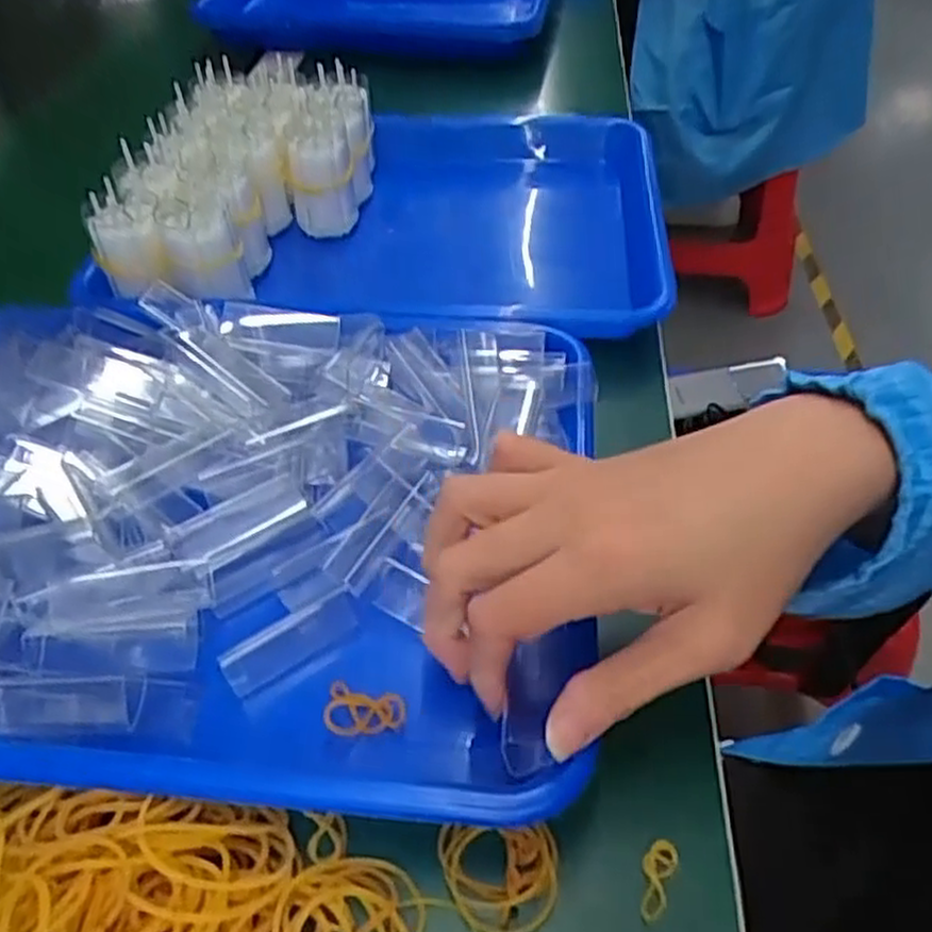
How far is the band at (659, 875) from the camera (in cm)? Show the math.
Opposite edges: (659, 838), (657, 920)
Physical span ≈ 2.5 cm
Apparent span = √((659 - 657)² + (920 - 838)²) = 82 px
Focal length ≈ 820 px
Depth = focal length · physical span / apparent span = 820 · 2.5 / 82 = 25.0 cm
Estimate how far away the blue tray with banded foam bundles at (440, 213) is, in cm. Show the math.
Opposite edges: (272, 243), (673, 270)
Physical span ≈ 25.1 cm
Apparent span = √((673 - 272)² + (270 - 243)²) = 402 px
Depth = focal length · physical span / apparent span = 820 · 25.1 / 402 = 51.2 cm
